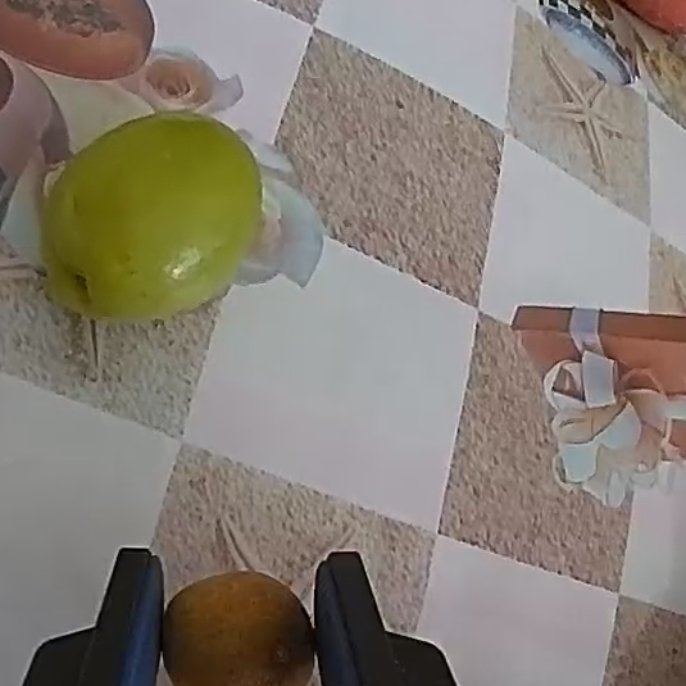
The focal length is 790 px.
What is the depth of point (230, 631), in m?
0.11
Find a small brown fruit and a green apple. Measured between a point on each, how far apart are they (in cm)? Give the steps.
Small brown fruit: at (240, 639), depth ≈ 11.1 cm
Green apple: at (154, 210), depth ≈ 14.0 cm
Offset in the image plane ≈ 7.0 cm
Depth offset = 14.0 − 11.1 = 2.9 cm
Distance = √(offset in the image plane² + depth offset²) = √(7.0² + 2.9²) = 7.6 cm
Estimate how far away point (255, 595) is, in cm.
11.5
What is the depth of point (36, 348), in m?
0.16
